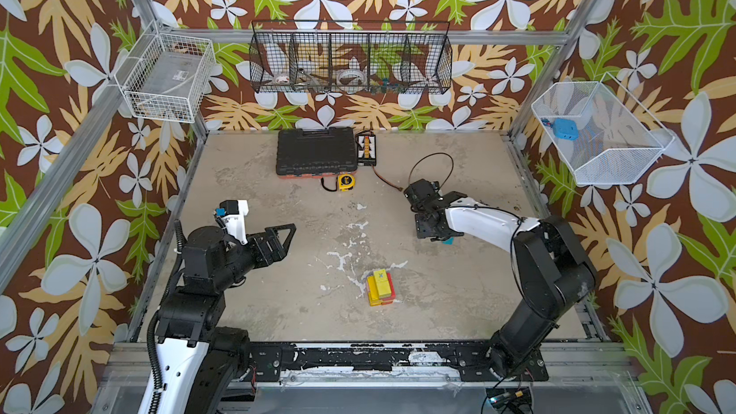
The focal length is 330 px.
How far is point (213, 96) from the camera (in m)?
1.139
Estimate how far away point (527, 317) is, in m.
0.562
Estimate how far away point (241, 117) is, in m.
1.221
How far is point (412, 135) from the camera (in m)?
1.236
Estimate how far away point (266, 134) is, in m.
1.250
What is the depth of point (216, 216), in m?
0.620
